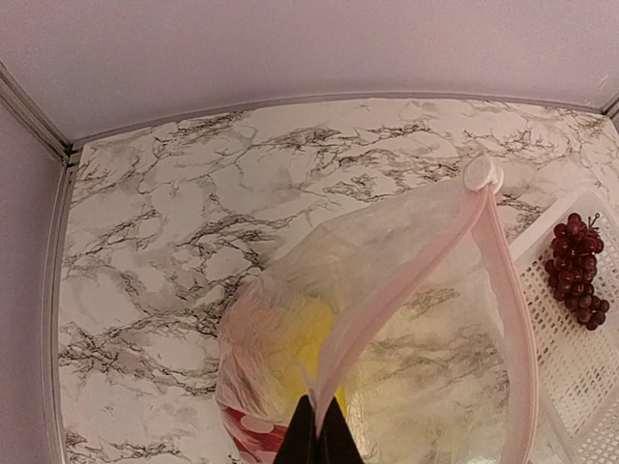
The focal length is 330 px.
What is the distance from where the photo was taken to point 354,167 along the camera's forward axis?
0.439 meters

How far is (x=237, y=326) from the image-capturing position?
0.353 metres

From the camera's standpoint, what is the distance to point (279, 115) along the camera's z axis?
47.1cm

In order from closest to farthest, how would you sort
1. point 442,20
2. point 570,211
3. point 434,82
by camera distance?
1. point 570,211
2. point 442,20
3. point 434,82

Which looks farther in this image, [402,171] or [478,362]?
[402,171]

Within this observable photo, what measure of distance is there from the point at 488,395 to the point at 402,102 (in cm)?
44.7

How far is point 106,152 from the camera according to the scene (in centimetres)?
45.0

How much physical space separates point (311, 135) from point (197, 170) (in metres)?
0.171

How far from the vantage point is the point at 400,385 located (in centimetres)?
34.2

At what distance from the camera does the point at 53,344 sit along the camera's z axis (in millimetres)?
345

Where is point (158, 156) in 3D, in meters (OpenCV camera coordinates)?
(-0.238, -0.124, 0.446)

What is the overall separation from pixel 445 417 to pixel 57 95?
72.1 cm

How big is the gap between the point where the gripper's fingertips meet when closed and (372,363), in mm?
281

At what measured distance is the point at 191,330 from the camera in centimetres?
36.1

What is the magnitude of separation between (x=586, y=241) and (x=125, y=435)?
2.095ft

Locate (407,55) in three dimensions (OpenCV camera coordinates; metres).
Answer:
(0.141, -0.279, 0.433)

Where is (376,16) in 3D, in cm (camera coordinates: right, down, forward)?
(8.2, -29.8, 36.6)

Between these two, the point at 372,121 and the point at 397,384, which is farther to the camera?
the point at 372,121

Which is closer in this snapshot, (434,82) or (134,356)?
(134,356)

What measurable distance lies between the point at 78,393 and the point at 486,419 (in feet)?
1.738

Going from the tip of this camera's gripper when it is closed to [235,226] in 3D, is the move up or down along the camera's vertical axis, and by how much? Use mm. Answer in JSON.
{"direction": "up", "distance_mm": 68}

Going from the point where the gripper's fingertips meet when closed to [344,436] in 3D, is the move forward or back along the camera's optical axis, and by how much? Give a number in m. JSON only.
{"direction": "back", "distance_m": 0.025}

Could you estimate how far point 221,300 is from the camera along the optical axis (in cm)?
37.5

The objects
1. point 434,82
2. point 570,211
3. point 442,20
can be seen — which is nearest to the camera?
point 570,211

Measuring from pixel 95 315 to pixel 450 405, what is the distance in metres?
0.467

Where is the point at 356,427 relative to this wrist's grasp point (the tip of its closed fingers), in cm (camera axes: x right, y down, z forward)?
(4.5, 16.1, 23.2)

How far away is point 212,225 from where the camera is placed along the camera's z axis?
0.408 meters
